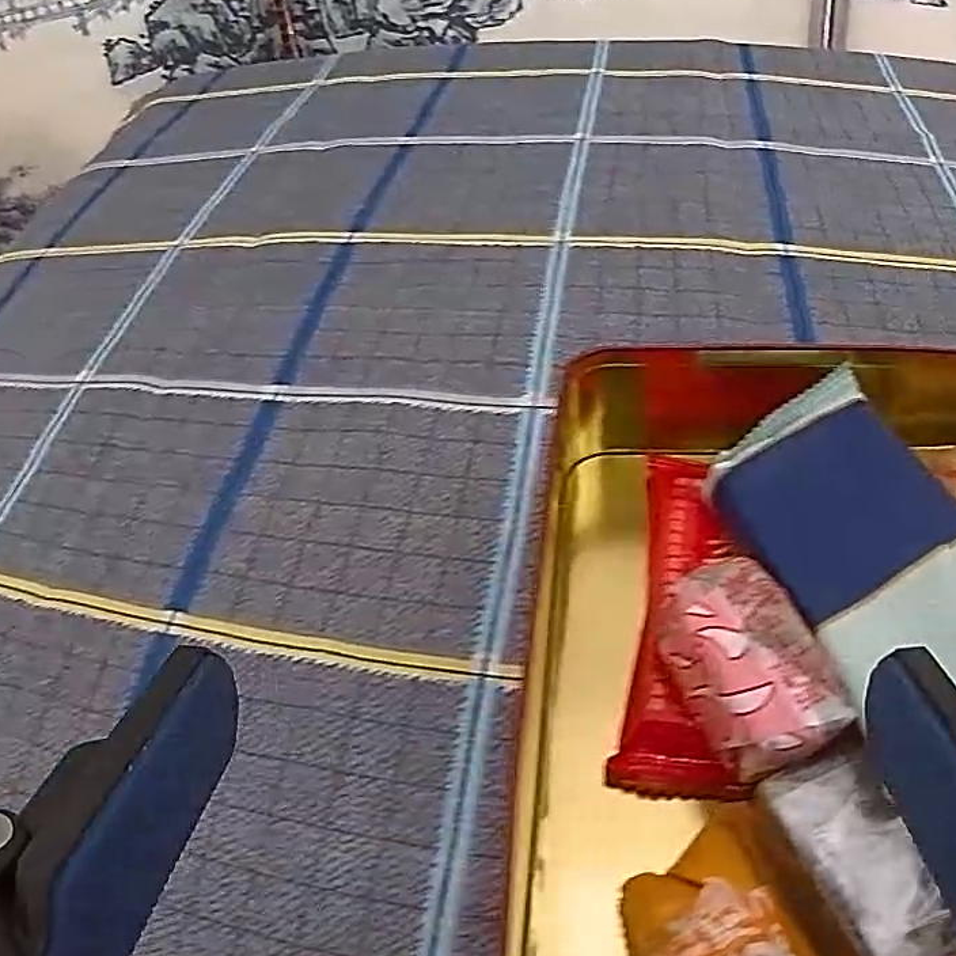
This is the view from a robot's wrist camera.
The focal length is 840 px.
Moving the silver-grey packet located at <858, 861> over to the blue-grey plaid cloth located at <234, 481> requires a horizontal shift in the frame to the left.
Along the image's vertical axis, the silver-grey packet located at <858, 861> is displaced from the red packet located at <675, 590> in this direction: down.
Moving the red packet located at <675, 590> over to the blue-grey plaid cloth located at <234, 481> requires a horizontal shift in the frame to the left.
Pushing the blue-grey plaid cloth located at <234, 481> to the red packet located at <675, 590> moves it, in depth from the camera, closer
